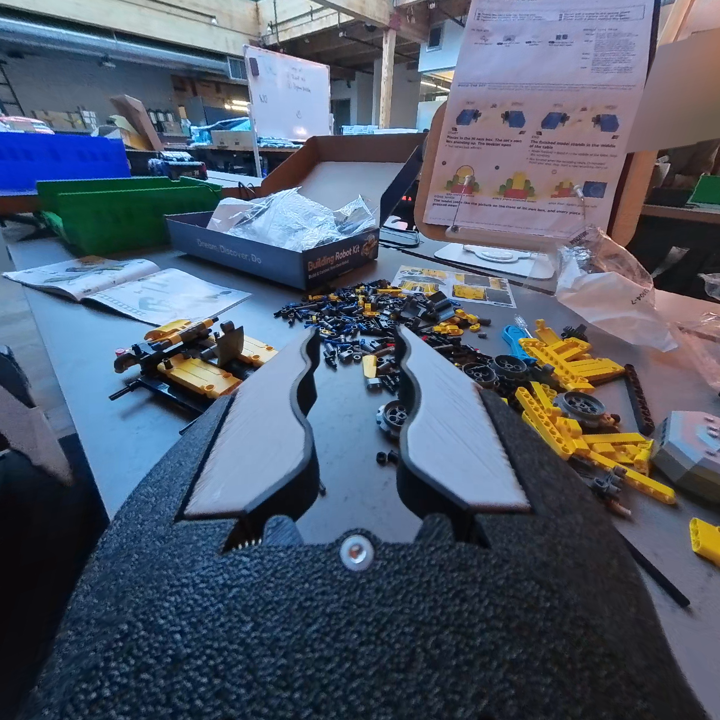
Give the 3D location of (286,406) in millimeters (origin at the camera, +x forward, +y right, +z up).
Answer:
(88, -22, -14)

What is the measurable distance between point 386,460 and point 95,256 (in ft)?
2.121

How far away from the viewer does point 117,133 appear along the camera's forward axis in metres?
1.263

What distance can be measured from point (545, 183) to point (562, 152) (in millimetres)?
50

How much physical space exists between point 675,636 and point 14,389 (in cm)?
41.7

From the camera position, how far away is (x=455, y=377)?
0.101 metres

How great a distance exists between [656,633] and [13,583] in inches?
14.70

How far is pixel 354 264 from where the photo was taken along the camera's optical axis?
0.537 meters

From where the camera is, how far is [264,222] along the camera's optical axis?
50.8 centimetres

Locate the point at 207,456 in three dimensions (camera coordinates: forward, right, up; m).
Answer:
(0.073, -0.037, -0.023)

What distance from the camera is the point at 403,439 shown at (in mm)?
79

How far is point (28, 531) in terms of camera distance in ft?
0.834

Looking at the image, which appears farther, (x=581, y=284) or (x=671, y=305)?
(x=671, y=305)

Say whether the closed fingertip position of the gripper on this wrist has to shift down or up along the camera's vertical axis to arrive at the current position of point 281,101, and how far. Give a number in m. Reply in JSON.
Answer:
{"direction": "up", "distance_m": 2.344}

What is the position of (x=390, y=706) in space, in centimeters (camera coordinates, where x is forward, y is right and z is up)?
(3.7, 0.4, -4.3)

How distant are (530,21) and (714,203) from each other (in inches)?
56.70

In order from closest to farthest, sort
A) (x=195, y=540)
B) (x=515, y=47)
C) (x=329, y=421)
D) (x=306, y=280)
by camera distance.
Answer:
(x=195, y=540) → (x=329, y=421) → (x=306, y=280) → (x=515, y=47)

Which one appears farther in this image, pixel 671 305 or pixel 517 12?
pixel 517 12

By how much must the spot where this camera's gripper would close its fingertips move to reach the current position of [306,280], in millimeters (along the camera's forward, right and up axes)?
(283, -77, 100)

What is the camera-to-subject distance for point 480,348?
1.134 ft

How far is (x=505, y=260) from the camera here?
0.605m

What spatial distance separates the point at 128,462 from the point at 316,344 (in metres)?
0.181

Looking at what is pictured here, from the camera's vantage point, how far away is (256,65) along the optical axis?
2490 millimetres

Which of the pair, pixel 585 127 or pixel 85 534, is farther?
pixel 585 127

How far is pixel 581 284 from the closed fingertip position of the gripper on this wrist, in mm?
315

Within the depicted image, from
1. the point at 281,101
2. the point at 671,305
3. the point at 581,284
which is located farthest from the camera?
the point at 281,101

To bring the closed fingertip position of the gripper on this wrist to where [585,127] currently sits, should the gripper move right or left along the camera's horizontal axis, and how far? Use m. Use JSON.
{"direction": "right", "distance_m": 0.350}
